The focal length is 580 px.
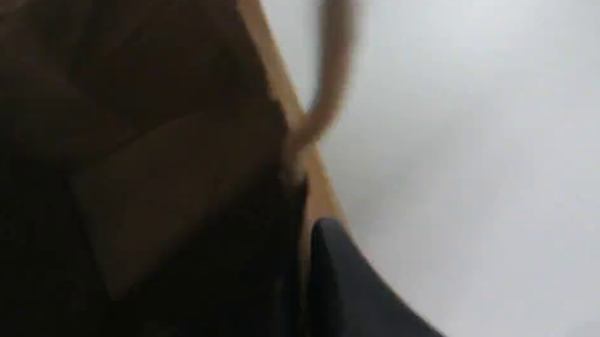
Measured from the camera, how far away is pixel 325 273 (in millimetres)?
96

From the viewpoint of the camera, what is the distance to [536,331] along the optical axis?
327mm

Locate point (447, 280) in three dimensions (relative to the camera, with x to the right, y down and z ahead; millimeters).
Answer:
(85, 64, 340)

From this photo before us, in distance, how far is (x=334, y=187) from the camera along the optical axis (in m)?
0.360

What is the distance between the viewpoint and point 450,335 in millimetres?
335

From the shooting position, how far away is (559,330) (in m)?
0.325

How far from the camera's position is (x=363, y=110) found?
367 mm

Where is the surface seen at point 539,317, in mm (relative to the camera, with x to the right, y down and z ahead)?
(132, 82, 327)

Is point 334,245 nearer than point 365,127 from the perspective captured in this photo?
Yes

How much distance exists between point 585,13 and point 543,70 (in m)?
0.045

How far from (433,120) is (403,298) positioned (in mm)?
108

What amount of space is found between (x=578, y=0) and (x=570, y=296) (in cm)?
17.8

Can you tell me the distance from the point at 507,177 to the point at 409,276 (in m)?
0.082

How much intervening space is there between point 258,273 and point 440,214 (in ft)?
0.883

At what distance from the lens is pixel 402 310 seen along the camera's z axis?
0.082 metres

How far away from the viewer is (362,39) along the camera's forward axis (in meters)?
0.376

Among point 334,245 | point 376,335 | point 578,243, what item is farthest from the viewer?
point 578,243

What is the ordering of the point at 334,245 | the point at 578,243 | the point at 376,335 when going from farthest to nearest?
the point at 578,243 > the point at 334,245 > the point at 376,335

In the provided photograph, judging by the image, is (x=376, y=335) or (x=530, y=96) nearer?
(x=376, y=335)

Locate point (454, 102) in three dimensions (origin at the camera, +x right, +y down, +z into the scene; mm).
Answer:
(96, -41, 357)

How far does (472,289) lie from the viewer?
1.105ft

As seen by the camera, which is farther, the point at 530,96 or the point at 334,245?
the point at 530,96

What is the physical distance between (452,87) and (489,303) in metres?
0.129
